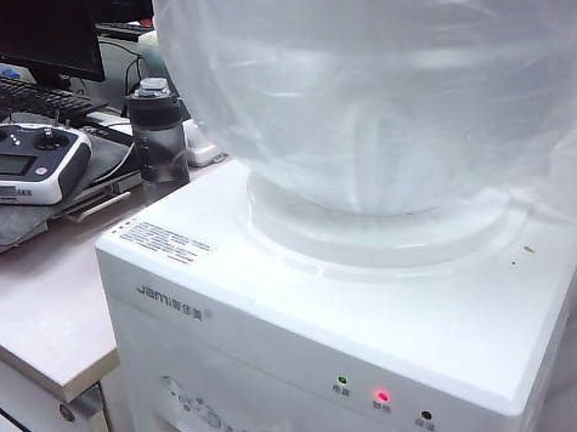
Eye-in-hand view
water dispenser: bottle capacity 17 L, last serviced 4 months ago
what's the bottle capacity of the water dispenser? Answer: 17 L
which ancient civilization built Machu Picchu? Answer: The Inca
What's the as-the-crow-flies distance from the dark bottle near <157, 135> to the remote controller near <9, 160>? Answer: 7.8 inches
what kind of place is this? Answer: It looks like an office or lab workspace with a computer desk beside a water dispenser.
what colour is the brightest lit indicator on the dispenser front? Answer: Red
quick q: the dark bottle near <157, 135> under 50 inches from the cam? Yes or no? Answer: Yes
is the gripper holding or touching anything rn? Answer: No gripper is visible in the photo, and nothing appears to be held.
